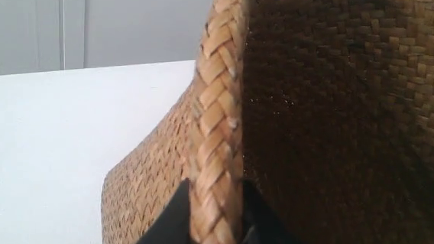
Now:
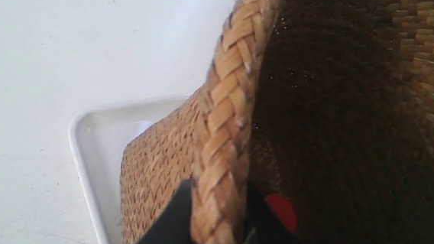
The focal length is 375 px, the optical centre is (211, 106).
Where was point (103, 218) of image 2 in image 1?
hidden
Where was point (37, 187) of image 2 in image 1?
hidden
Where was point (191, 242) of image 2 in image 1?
on the gripper
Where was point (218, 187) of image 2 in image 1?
moved
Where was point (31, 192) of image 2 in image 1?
hidden
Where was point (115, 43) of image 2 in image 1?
hidden
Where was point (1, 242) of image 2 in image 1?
hidden
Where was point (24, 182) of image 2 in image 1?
hidden
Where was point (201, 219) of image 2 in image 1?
moved
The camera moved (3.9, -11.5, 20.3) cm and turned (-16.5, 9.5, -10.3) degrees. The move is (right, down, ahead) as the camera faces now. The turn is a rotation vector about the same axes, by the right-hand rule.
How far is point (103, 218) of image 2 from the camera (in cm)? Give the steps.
Same point in image 1: hidden, so can't triangulate
Estimated depth ≈ 31.7 cm
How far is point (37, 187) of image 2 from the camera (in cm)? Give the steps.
Same point in image 1: hidden, so can't triangulate
Estimated depth ≈ 30.9 cm
